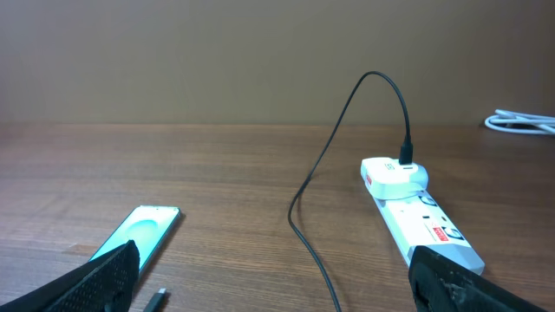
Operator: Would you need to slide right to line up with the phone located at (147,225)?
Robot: Nope.
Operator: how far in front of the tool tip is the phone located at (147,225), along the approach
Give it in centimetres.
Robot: Roughly 21.2 centimetres.
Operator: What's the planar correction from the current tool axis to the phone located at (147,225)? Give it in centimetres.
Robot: Left by 16.2 centimetres; down by 15.7 centimetres.
